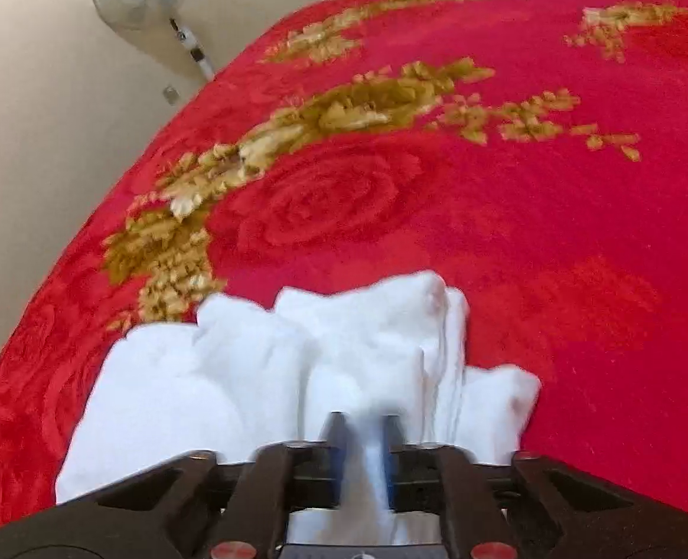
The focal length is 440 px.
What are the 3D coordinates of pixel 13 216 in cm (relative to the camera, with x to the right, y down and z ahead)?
(-120.8, -26.2, 128.2)

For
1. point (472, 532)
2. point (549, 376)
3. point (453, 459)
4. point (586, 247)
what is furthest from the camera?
point (586, 247)

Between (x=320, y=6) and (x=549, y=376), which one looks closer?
(x=549, y=376)

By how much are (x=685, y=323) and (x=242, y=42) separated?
2.19 metres

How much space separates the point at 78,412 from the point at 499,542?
38.7 centimetres

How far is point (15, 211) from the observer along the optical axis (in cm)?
129.1

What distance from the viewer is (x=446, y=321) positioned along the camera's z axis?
0.19m

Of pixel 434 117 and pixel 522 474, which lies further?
pixel 434 117

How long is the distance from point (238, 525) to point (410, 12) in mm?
958

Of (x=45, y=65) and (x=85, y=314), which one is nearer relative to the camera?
(x=85, y=314)

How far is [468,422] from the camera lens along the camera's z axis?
15.4cm

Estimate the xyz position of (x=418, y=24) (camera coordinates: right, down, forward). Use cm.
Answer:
(12.8, -46.7, 70.2)

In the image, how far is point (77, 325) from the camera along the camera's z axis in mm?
437

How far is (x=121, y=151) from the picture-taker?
1.72m

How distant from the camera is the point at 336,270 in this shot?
1.040 feet

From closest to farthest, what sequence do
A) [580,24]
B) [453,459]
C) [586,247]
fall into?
1. [453,459]
2. [586,247]
3. [580,24]

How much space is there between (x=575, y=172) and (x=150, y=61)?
2.12 m

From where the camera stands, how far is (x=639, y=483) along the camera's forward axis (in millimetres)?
144

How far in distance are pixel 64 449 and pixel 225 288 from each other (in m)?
0.20

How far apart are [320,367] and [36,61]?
1923 mm

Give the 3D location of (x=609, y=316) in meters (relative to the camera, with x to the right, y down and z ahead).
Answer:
(0.140, 0.017, 0.204)

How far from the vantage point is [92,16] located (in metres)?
1.50

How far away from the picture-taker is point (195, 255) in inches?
16.46
